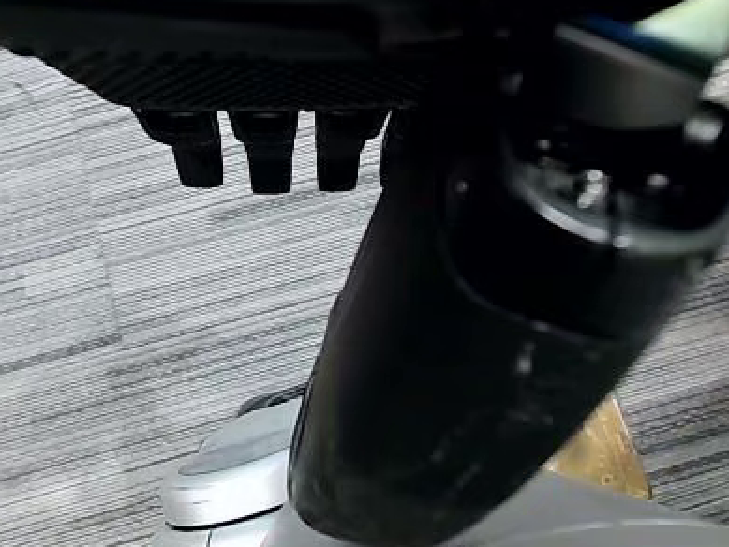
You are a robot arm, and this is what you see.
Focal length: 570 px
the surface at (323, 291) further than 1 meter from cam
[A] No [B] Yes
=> [A]
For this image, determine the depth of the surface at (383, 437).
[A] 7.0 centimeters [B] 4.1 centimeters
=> [A]
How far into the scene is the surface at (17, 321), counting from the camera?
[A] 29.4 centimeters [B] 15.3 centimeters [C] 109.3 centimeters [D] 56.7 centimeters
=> [D]
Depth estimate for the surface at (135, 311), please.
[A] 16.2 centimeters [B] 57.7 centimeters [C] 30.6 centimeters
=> [B]
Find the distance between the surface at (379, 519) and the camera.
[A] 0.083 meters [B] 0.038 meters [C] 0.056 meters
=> [A]
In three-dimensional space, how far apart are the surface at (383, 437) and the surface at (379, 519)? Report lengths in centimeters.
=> 2.0 centimeters
